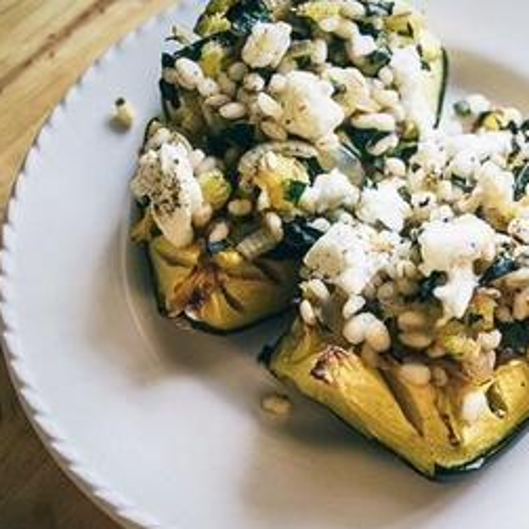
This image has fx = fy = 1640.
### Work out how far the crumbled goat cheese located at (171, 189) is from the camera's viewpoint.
54.8 centimetres

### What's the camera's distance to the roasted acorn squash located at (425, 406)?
52.4 centimetres

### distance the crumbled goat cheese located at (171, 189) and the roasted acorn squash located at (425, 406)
11.3 centimetres

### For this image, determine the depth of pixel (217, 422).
54.7 centimetres

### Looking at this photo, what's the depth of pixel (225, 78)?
58.1 centimetres

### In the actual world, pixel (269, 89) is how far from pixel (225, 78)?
1.9 centimetres

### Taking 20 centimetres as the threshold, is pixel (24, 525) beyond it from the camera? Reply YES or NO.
YES

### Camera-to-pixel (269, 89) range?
57.4 centimetres

